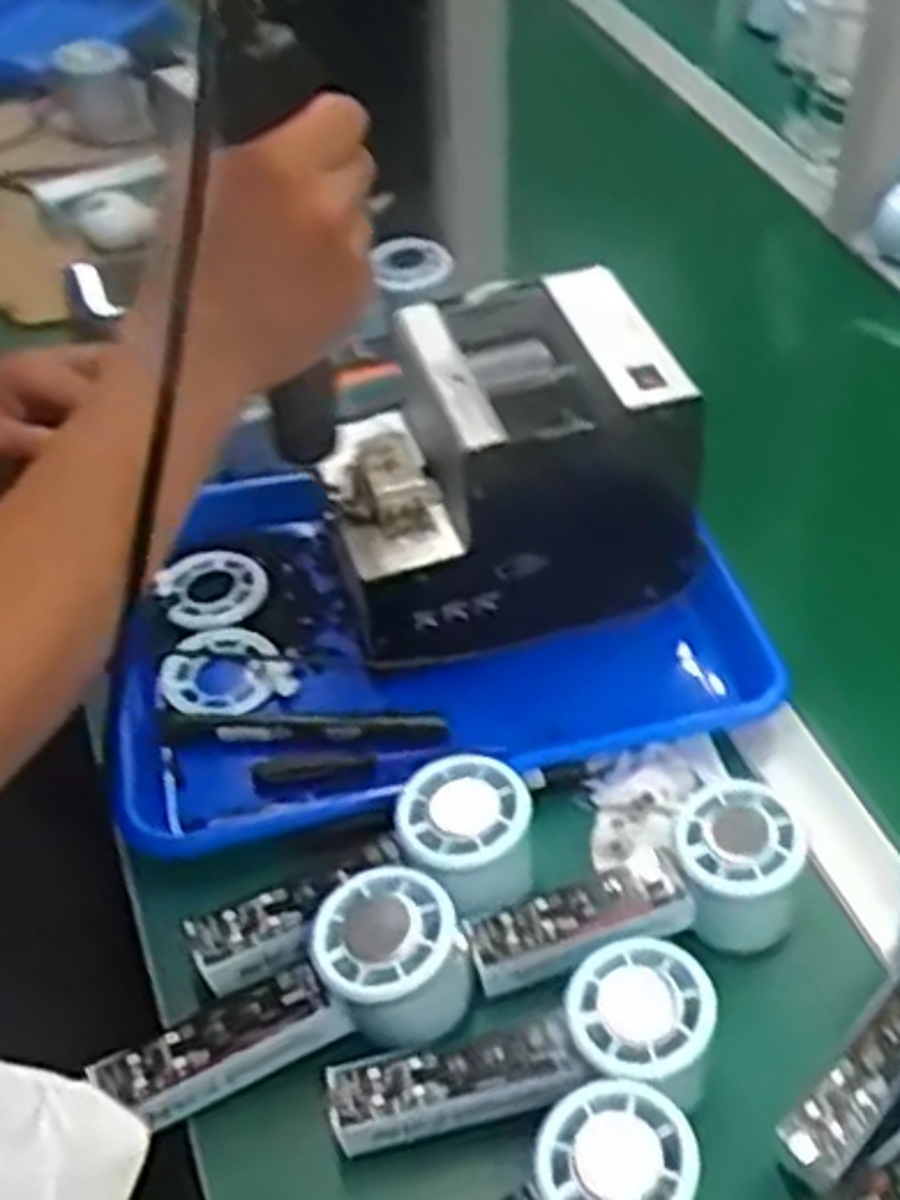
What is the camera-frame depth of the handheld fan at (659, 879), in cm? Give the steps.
Edges: (473, 960), (802, 828)
Actual span parallel to the image plane ≈ 15.3 cm
Span in the image = sqrt((802 - 473)^2 + (960 - 828)^2) = 354 px
Focal length ≈ 1280 px
Distance = focal length * actual span / span in the image = 1280 * 15.3 / 354 = 55.3 cm
